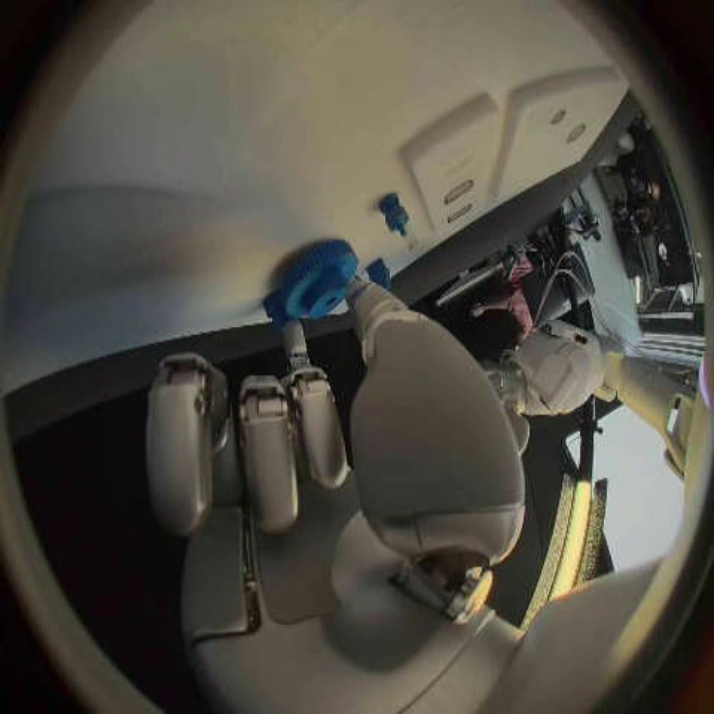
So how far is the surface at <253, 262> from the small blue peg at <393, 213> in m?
0.085 meters

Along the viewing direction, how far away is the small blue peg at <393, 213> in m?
It's about 0.107 meters away.

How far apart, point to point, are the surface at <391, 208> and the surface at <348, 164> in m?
Approximately 0.042 meters.

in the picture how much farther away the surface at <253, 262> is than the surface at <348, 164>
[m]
0.029 meters.

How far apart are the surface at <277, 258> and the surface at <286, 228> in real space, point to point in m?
0.022 meters or so.

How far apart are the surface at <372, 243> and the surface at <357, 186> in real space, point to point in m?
0.066 meters

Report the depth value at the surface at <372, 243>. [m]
Looks like 0.152 meters.

